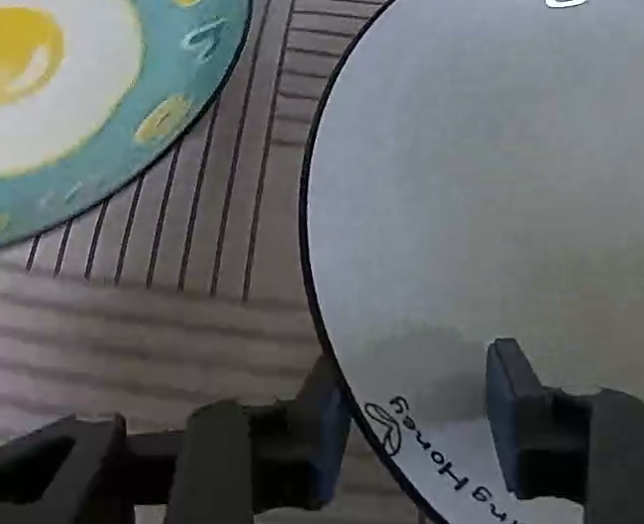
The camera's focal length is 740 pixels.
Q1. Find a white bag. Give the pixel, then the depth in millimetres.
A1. not in view

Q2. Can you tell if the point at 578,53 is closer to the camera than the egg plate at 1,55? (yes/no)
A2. yes

